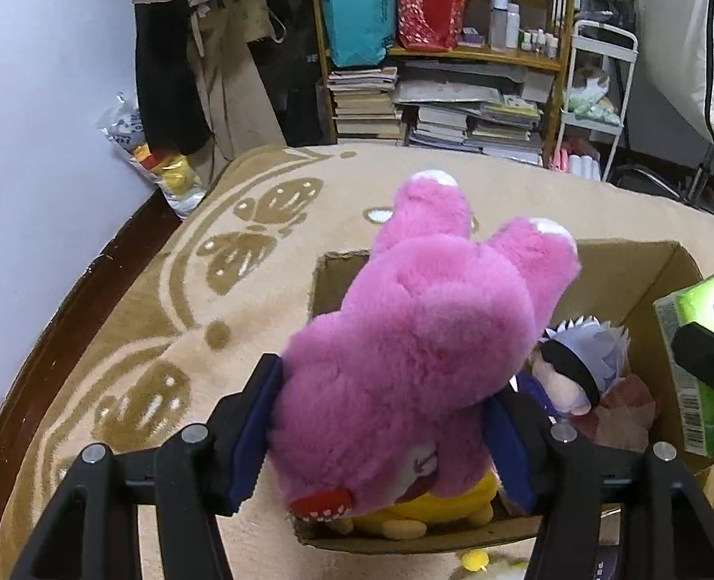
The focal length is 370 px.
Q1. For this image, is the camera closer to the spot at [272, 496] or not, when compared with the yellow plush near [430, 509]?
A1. no

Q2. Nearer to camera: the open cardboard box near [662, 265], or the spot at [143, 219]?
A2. I'd say the open cardboard box near [662, 265].

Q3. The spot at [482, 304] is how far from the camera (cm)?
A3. Somewhere near 7.9cm.

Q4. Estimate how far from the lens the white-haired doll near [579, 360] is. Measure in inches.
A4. About 7.7in from the camera.

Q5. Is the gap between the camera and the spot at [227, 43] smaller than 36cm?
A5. no

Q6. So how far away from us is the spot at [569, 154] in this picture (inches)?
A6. Roughly 38.2in from the viewpoint.

